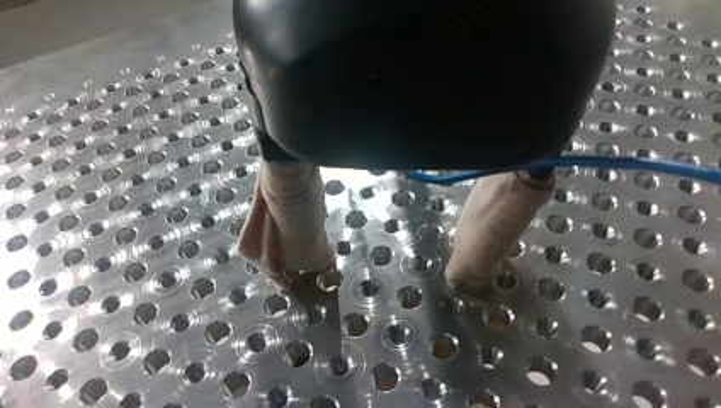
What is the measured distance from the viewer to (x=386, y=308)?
167 millimetres

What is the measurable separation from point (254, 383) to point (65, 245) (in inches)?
4.04

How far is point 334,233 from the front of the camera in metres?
0.191

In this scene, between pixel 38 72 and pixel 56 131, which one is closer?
pixel 56 131

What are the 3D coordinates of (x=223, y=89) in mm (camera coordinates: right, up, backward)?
(-72, 66, -261)

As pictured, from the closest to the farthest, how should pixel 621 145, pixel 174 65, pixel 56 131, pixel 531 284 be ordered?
pixel 531 284 → pixel 621 145 → pixel 56 131 → pixel 174 65

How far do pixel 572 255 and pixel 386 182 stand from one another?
2.90 inches

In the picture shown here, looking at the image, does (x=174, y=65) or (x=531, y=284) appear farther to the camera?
(x=174, y=65)

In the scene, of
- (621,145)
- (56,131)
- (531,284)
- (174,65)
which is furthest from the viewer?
(174,65)

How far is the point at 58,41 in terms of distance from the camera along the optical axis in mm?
314

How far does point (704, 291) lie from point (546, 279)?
0.153ft

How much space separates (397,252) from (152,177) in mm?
114

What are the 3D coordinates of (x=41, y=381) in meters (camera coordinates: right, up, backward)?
(-0.102, -0.051, -0.163)

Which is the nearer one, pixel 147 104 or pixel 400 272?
pixel 400 272

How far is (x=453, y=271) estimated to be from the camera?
0.168 metres

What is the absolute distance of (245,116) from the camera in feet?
0.801

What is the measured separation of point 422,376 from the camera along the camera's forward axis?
0.151m

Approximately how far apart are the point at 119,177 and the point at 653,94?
235 millimetres

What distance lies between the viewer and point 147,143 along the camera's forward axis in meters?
0.238

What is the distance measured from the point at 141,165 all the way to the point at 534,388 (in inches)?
7.17

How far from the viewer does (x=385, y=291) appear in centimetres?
17.2

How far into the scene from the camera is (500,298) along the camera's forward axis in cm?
16.6

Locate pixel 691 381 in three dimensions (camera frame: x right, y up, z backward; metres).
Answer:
(0.089, -0.045, -0.143)
